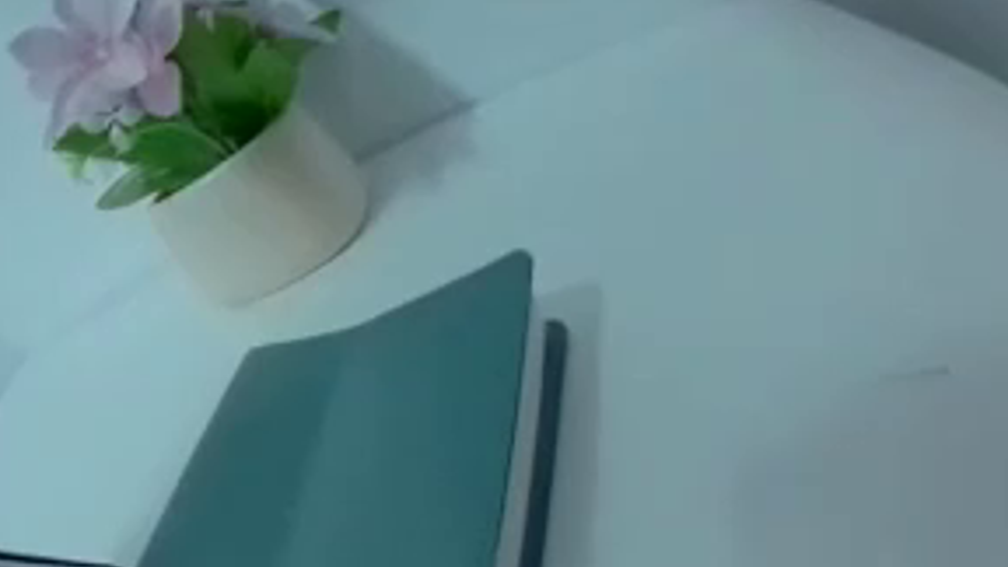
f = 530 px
Question: What's the distance to the cream flower pot at (271,211) from the camera position?
Answer: ~275 mm

Question: how long the cream flower pot at (271,211) is?
Answer: ~121 mm

Question: Any idea how wide the cream flower pot at (271,211) is?
Answer: ~74 mm

